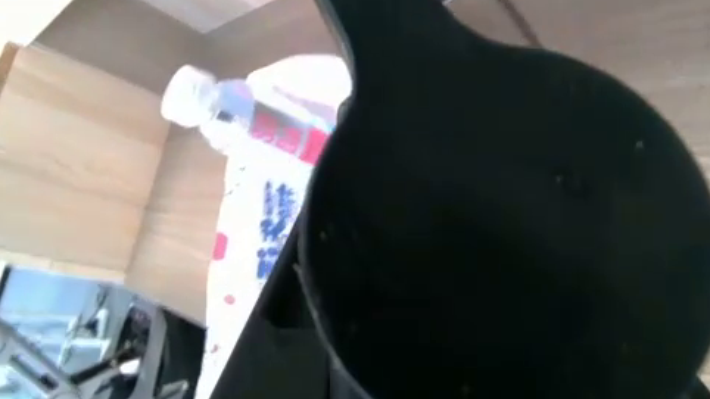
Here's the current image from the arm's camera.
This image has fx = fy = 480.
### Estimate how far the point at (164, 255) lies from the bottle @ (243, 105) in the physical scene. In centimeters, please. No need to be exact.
48 cm

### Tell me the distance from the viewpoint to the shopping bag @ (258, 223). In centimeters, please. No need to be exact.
43 cm

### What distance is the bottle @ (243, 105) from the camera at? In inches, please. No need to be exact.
14 in

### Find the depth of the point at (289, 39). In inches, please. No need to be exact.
26 in

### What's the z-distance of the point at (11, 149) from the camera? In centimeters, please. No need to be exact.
75 cm

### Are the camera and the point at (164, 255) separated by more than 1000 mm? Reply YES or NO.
NO

